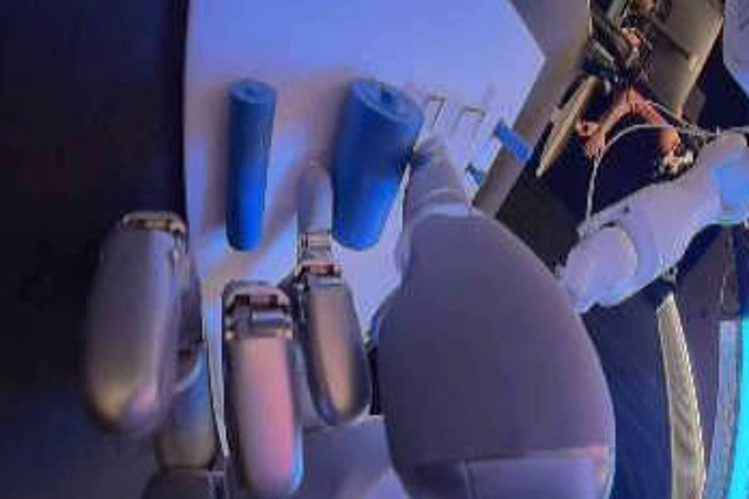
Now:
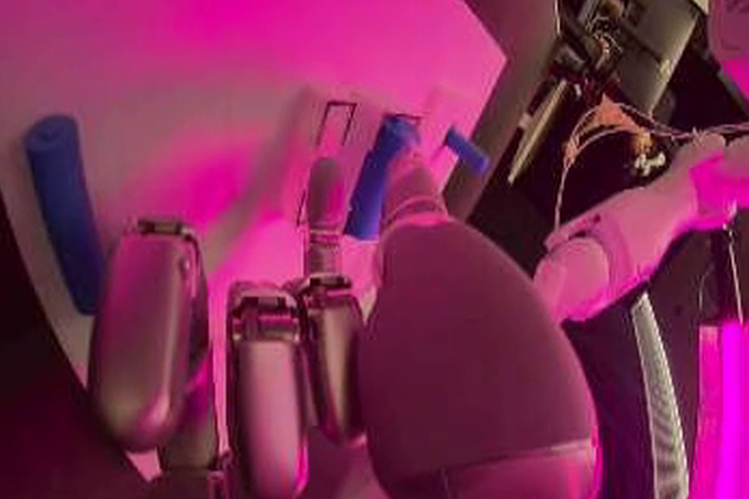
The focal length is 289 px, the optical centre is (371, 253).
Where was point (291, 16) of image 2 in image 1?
[404, 25]
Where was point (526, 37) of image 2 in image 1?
[562, 38]
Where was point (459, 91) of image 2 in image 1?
[507, 89]
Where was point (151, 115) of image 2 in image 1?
[301, 92]
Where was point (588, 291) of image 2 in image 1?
[615, 280]
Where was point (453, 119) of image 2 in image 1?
[500, 113]
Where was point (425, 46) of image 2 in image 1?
[487, 51]
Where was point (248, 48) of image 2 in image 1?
[374, 48]
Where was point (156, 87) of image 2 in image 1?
[308, 70]
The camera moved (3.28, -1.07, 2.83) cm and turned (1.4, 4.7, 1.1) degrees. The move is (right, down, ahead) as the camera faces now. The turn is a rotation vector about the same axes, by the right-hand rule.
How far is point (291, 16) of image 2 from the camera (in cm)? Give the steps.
Same point in image 1: (404, 25)
Lens distortion: too large to triangulate
Estimated depth ≈ 8.9 cm
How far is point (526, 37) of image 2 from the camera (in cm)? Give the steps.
Same point in image 1: (562, 38)
Lens distortion: too large to triangulate
Estimated depth ≈ 31.1 cm
